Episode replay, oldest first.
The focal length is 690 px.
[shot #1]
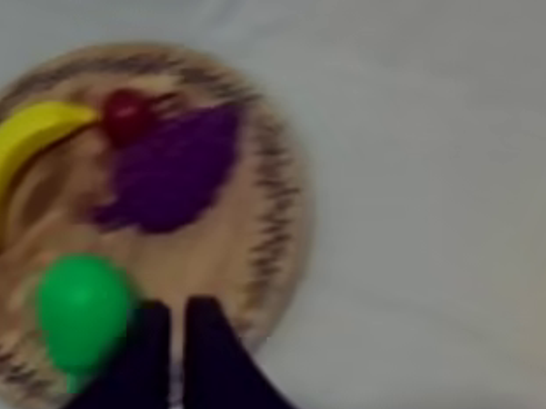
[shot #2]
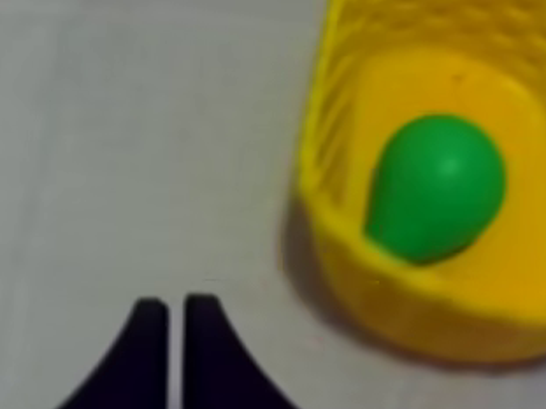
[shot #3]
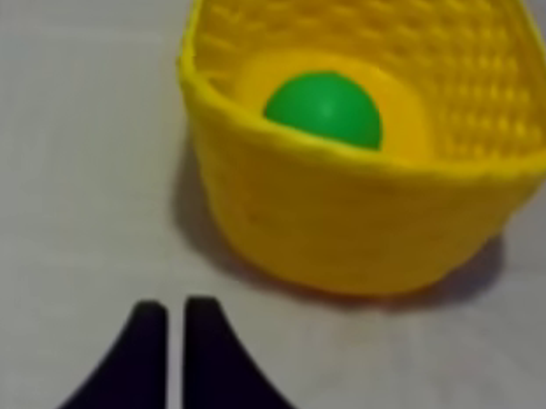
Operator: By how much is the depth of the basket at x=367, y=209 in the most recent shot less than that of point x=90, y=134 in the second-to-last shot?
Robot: 8.9 cm
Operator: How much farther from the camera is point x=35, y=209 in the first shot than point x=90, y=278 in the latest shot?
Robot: 18.9 cm
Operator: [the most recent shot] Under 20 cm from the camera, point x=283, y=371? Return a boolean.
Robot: False
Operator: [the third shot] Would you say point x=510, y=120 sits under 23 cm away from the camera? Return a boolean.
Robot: False
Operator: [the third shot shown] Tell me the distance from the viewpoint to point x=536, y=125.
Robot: 32.0 cm
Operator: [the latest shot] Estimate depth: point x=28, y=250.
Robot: 31.0 cm
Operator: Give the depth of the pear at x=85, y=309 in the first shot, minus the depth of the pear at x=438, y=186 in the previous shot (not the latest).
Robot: 10.4 cm
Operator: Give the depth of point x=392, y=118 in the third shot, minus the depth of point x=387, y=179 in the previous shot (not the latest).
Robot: 11.1 cm
